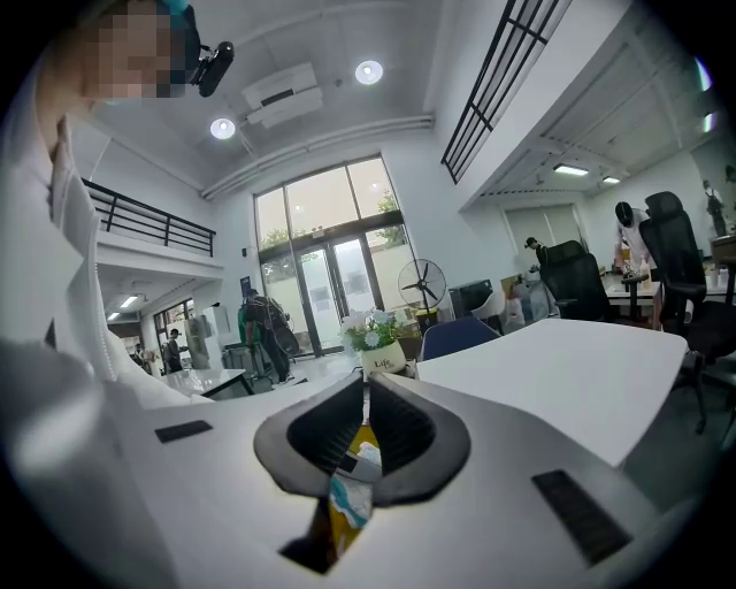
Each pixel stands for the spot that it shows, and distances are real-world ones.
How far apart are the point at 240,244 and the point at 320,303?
245.5 centimetres

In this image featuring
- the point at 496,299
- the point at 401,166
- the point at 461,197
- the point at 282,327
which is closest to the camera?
the point at 496,299

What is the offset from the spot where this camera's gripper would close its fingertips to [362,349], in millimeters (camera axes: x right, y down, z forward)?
(-9, 100, 318)

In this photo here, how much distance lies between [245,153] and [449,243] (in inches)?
224.37

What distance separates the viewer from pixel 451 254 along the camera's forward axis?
3.321 meters

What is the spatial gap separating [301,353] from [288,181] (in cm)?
433.9

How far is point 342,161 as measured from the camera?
3.842 meters

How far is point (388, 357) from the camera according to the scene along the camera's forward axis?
1.417ft

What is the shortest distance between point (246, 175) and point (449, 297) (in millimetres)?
5423

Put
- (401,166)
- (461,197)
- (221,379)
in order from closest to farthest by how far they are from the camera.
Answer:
(221,379) < (461,197) < (401,166)

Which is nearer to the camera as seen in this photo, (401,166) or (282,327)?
(282,327)

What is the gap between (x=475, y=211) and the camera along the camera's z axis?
130.11 inches

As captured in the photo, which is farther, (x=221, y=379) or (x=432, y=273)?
(x=432, y=273)

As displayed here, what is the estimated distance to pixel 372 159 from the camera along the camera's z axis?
3808 millimetres

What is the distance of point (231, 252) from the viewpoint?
11.762ft

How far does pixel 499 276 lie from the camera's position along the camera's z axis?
10.558 ft

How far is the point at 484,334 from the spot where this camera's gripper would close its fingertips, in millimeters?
850

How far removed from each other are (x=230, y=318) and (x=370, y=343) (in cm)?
460.6

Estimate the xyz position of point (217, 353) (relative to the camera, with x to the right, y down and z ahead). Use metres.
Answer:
(-3.350, 1.452, 3.010)

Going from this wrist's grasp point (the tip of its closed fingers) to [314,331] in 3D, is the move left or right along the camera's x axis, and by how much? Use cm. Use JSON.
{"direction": "left", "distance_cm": 119.0}

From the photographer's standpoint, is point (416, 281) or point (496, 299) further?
point (416, 281)

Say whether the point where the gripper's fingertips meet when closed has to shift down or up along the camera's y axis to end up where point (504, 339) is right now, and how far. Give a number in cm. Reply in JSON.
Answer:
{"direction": "down", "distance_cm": 15.0}

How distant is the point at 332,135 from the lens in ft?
10.176

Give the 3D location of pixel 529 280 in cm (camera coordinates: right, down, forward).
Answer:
(352.0, -18.1, 301.5)

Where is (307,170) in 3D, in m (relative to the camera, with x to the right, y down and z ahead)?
(-1.576, -3.023, 3.842)

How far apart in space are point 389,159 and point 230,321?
5417 mm

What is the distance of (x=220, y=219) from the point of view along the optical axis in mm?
3658
